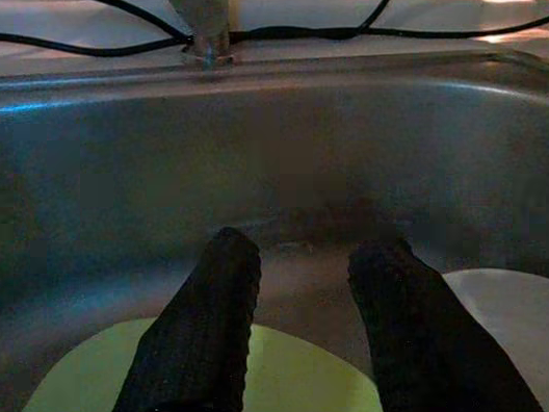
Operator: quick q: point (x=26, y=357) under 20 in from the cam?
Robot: yes
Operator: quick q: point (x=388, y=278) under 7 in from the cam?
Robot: yes
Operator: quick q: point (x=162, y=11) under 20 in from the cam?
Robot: yes
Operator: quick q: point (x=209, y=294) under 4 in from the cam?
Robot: yes
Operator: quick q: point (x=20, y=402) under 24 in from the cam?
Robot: yes
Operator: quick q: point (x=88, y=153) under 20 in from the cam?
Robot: yes
